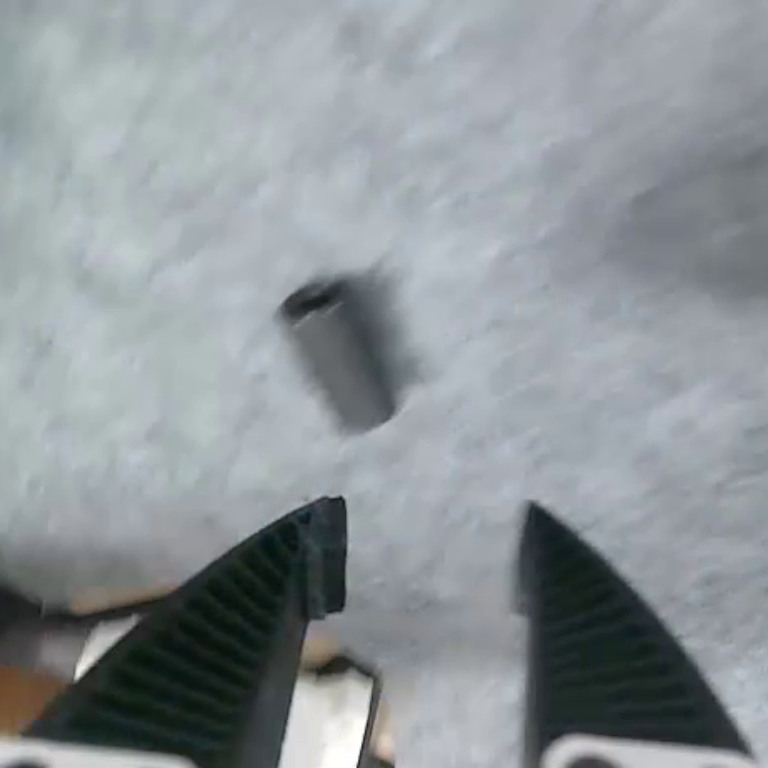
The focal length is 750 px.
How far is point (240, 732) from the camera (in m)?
0.08
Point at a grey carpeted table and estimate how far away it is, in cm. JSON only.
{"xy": [658, 152], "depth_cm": 15.4}
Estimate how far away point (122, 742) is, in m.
0.08
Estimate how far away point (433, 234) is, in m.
0.17
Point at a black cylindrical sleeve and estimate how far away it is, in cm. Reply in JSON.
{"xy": [340, 352], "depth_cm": 16.9}
